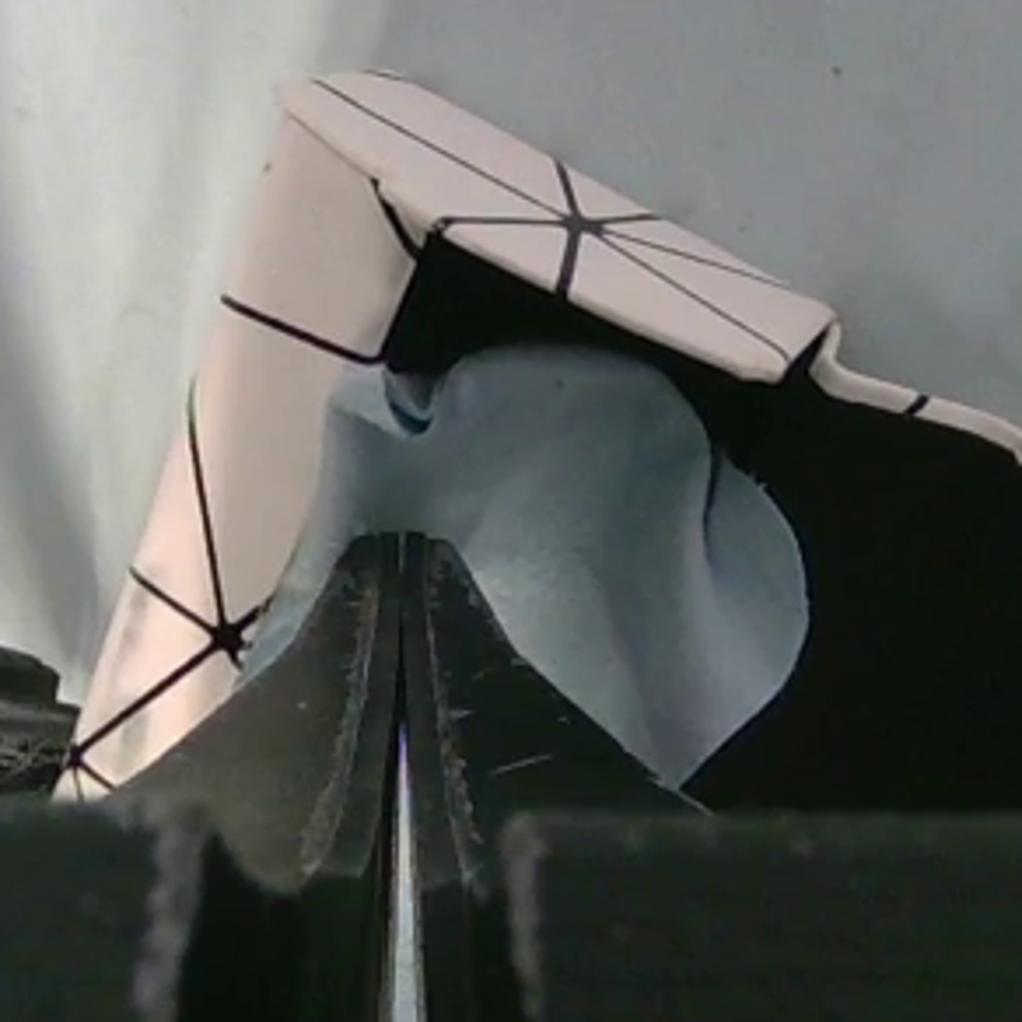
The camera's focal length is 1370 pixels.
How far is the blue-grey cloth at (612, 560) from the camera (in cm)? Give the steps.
Real span ≈ 4.7 cm
Endpoints: (323, 473), (806, 619)
Span in pixels = sqrt((806 - 323)^2 + (619 - 473)^2) = 505 px
Distance = focal length * real span / span in pixels = 1370 * 4.7 / 505 = 12.8 cm
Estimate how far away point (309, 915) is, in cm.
4.3
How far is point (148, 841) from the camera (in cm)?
3.4
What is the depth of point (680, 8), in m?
0.12
